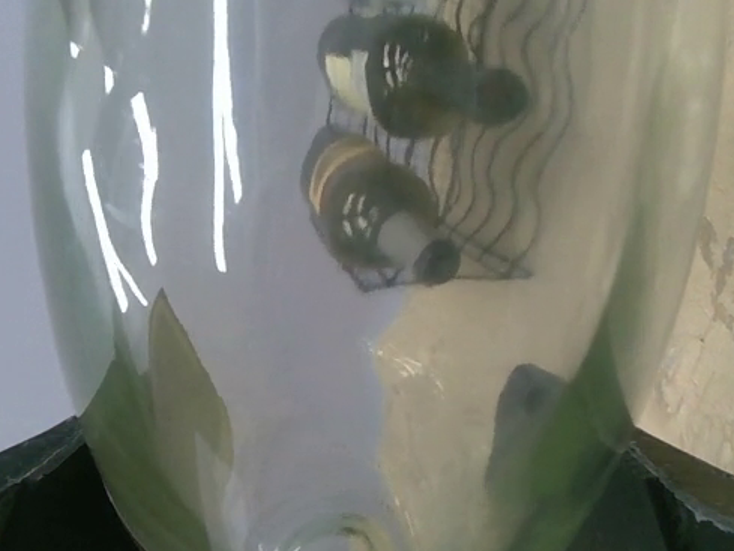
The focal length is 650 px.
[request] Please compare the surface at (719,305) and the surface at (713,490) and say which is nearer to the camera.
[reply] The surface at (713,490).
[request] Which of the surface at (108,541) or the surface at (698,138) is the shorter distance from the camera?
[reply] The surface at (108,541).
[request] I'm wondering how far the surface at (108,541) is from the surface at (698,138). (Unit: metres) A rough figure will do.
[reply] Approx. 0.39 m.
[request] Using depth, how far is the surface at (713,490) from the surface at (114,460) (metres)? A rough figure will do.
[reply] Approx. 0.09 m.
